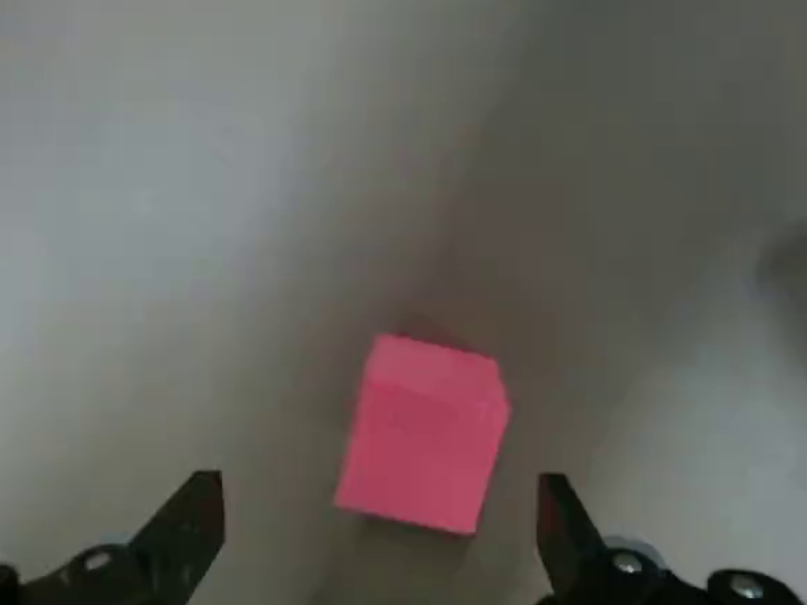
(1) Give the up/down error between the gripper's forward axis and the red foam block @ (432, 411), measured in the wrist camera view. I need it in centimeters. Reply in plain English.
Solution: You need 0.5 cm up.
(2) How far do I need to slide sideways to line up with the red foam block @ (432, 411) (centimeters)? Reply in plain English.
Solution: 1.5 cm right, more or less.
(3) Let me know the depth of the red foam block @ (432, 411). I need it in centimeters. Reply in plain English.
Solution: That's 20.4 cm.
